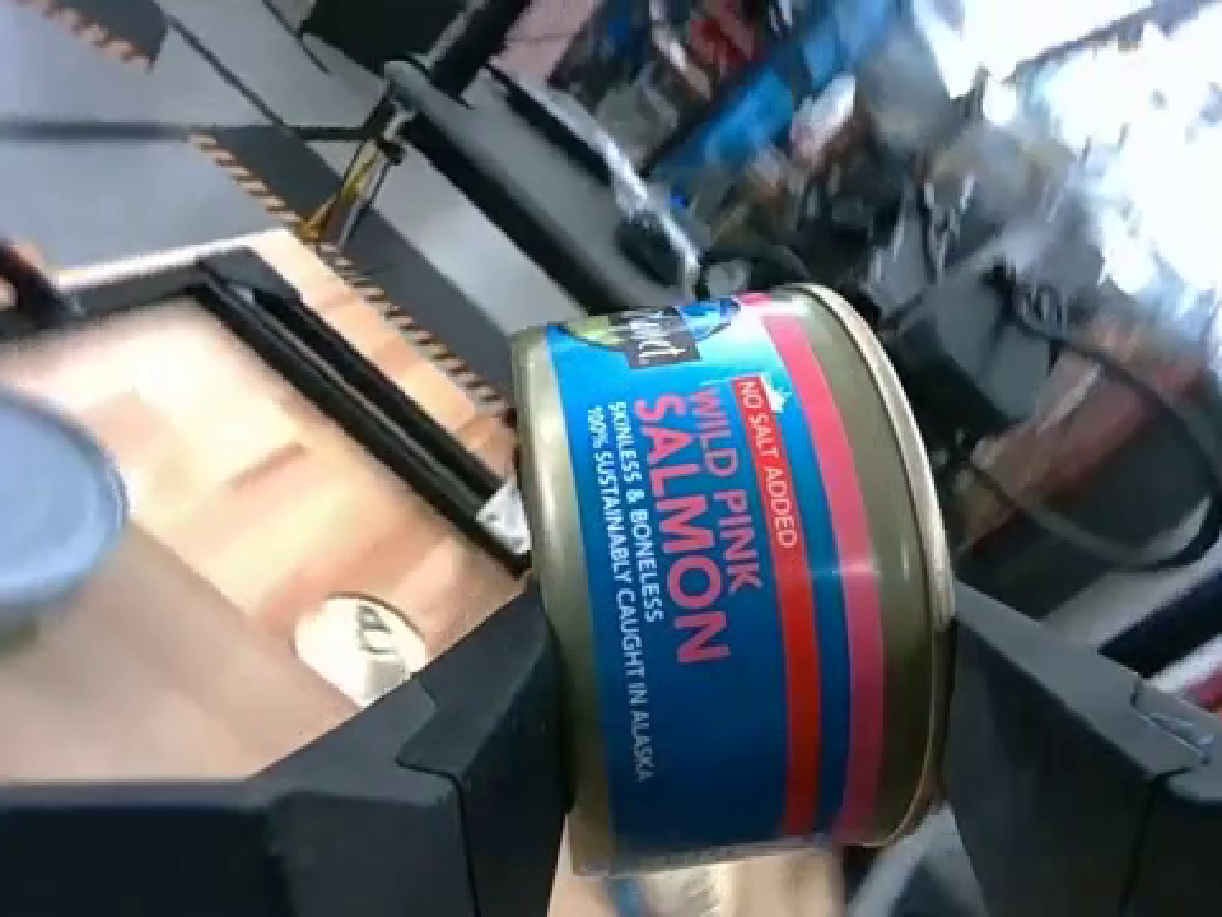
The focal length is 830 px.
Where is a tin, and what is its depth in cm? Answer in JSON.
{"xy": [734, 518], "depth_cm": 8.7}
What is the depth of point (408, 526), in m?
0.644
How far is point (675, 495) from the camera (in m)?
0.088
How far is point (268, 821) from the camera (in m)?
0.039
